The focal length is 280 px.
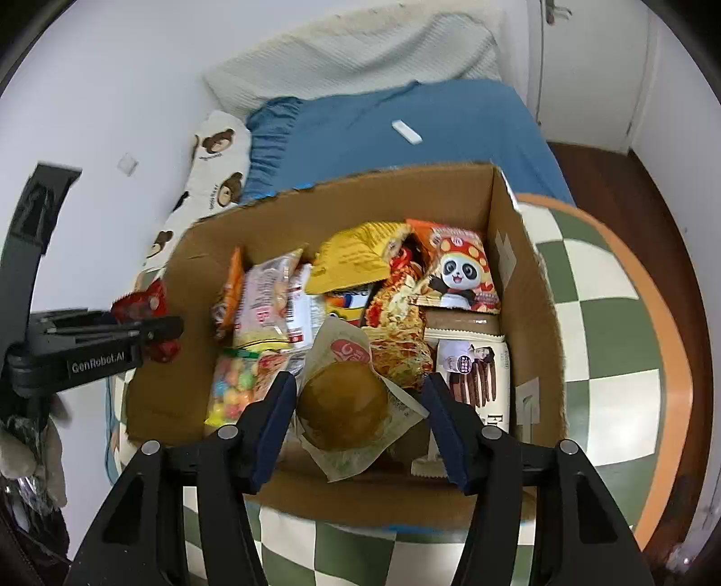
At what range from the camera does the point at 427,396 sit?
0.356ft

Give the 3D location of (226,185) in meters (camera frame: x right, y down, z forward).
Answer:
(-0.514, -0.469, 0.930)

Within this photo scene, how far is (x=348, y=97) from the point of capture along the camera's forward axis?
39.52 inches

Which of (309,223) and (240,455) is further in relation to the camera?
(309,223)

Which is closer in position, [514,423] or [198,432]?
[514,423]

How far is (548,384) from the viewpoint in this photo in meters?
0.12

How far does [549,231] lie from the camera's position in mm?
237

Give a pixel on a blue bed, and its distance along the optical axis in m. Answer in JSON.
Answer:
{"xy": [466, 124], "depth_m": 0.770}

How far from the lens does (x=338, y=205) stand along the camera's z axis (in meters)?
0.24

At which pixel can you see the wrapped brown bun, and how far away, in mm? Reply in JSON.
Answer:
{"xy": [342, 405], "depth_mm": 108}

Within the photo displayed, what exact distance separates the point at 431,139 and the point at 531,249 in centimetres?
84.7

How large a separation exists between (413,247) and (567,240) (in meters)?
0.17

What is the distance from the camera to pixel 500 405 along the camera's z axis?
0.17 m

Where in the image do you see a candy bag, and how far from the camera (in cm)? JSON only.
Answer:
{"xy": [230, 387], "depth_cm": 24.4}

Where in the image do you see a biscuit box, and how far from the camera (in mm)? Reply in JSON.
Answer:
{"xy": [473, 374], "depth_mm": 186}

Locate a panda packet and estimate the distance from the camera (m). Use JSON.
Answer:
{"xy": [459, 275], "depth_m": 0.209}

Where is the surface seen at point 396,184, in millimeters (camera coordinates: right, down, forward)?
(31, -100, 214)

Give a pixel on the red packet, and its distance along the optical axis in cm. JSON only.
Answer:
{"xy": [139, 304], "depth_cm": 16.1}

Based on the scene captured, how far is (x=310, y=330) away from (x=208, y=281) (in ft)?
0.48

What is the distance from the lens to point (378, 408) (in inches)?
4.35

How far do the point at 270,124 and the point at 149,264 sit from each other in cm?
82.2

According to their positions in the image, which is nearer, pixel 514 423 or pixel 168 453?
pixel 168 453

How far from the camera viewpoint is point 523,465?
0.06m
